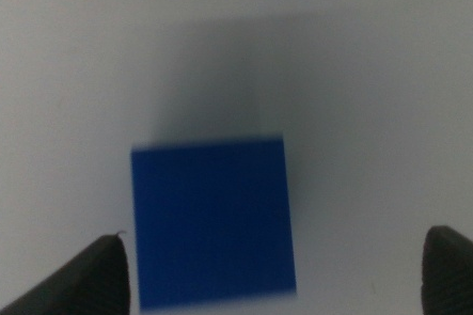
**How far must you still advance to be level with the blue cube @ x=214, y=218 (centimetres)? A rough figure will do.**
Around 4 cm.

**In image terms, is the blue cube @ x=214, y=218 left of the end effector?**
Yes.

